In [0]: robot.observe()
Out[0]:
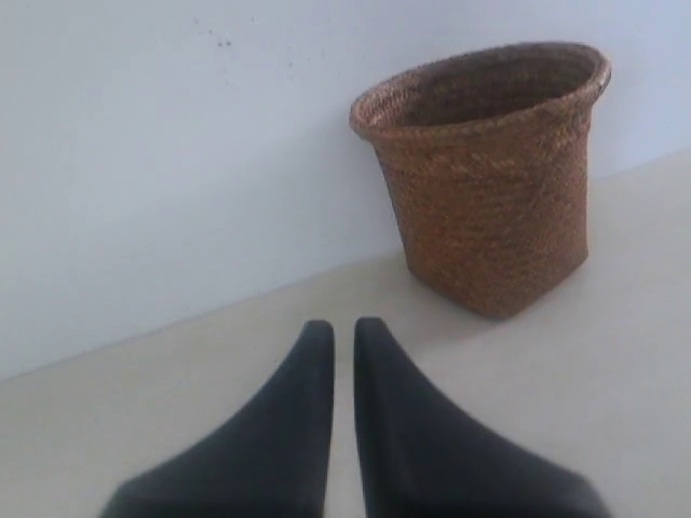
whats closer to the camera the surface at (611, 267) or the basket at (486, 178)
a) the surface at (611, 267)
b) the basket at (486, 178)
b) the basket at (486, 178)

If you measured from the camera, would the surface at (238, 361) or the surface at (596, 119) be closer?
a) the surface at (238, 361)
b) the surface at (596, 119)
a) the surface at (238, 361)

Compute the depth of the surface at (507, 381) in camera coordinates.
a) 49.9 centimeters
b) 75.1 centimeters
a) 49.9 centimeters

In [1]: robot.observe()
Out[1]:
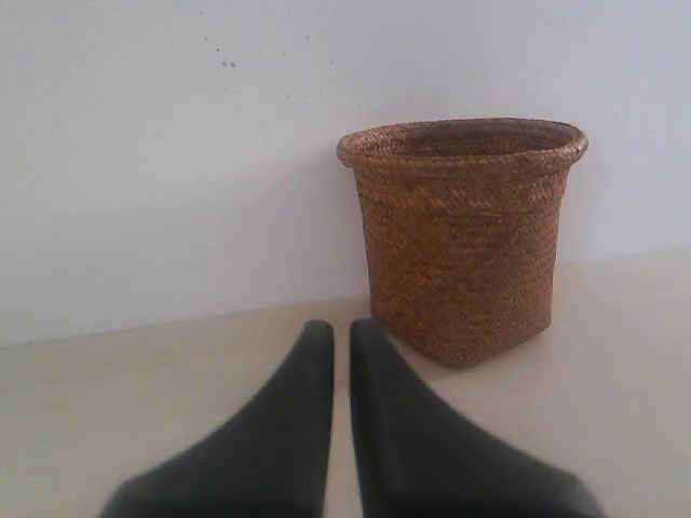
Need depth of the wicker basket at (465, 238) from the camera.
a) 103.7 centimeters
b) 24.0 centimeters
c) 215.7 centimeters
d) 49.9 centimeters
d) 49.9 centimeters

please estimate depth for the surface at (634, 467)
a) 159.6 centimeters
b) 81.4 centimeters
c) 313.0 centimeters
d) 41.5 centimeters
d) 41.5 centimeters

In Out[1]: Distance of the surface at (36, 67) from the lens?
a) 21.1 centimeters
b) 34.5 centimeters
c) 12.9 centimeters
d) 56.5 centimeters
d) 56.5 centimeters

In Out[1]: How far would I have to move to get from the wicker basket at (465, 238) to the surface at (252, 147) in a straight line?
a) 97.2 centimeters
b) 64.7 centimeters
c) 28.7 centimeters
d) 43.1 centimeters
c) 28.7 centimeters

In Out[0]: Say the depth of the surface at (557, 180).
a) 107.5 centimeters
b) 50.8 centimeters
b) 50.8 centimeters

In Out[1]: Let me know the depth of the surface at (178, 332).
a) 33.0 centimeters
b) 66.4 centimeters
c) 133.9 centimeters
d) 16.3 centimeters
b) 66.4 centimeters

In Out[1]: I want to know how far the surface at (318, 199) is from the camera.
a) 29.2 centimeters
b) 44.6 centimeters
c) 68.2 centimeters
c) 68.2 centimeters

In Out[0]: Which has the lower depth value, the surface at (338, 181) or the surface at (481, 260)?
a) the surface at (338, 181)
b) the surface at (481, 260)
b) the surface at (481, 260)

